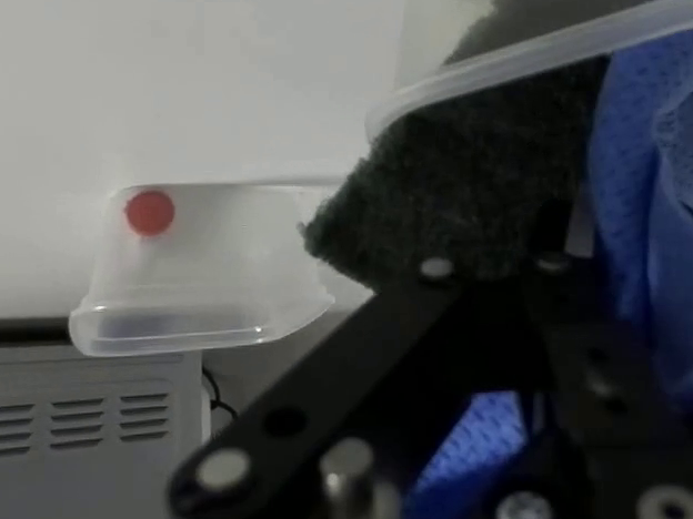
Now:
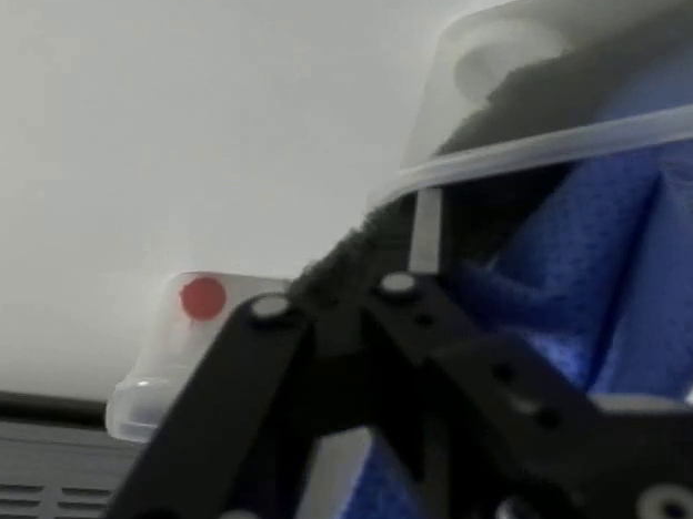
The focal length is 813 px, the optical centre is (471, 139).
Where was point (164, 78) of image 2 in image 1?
out of view
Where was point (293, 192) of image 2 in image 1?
[223, 94]
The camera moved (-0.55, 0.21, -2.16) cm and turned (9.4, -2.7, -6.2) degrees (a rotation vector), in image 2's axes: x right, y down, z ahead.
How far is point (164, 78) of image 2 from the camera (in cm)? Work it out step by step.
Same point in image 1: out of view, so can't triangulate
Depth by eye: about 23.6 cm
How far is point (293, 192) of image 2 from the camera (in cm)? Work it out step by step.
Same point in image 1: (223, 94)
Lens distortion: small
With the camera's turn undone = (223, 94) rotated by (-9.4, 2.7, 6.2) degrees = (263, 203)
Shift in x = 263 - 293 = -30 px
Pixels from centre = 263 - 471 = -208 px
Depth = (focal length * move right - pixels from centre * move ahead) / shift = (813 * (-0.55) - (-208) * (-2.16)) / (-30) = (-447.15 - 449.28) / (-30) = -896.43 / (-30) = 29.9 cm
